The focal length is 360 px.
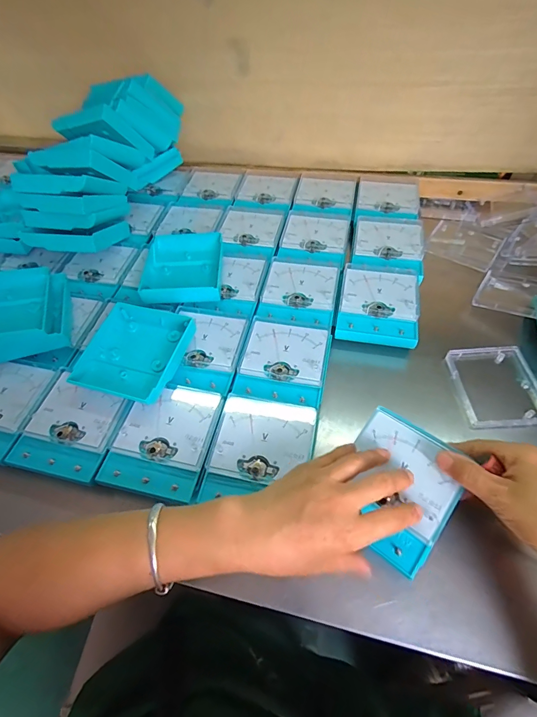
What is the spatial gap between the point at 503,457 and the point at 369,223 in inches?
15.27

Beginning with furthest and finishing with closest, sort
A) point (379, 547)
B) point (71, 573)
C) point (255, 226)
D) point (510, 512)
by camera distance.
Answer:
point (255, 226) > point (379, 547) > point (510, 512) > point (71, 573)

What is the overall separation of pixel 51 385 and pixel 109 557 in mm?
234

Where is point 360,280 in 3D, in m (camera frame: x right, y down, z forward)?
(0.124, -0.105, 0.487)

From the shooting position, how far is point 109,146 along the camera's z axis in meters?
0.518

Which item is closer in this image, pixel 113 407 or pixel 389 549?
pixel 389 549

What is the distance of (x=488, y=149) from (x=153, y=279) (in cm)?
57.8

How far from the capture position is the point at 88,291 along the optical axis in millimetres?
511

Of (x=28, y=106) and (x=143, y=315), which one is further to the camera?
(x=28, y=106)

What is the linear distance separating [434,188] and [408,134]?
96 mm

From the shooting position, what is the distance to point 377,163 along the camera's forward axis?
634mm

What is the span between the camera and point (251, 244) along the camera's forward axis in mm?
549

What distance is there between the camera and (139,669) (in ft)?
1.405

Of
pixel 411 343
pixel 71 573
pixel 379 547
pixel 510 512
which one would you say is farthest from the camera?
pixel 411 343

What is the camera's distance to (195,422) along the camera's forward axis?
1.248ft

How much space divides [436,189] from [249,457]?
0.543 meters

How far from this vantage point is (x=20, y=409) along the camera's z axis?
15.93 inches

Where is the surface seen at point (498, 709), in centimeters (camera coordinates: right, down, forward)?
(29.9, 45.6, 47.0)

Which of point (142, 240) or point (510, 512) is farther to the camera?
point (142, 240)

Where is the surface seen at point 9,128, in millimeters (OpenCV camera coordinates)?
(-606, -537, 846)

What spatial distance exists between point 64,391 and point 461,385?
45.7 cm

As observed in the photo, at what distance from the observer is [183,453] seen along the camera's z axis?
0.361 metres

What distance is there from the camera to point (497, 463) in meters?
0.299
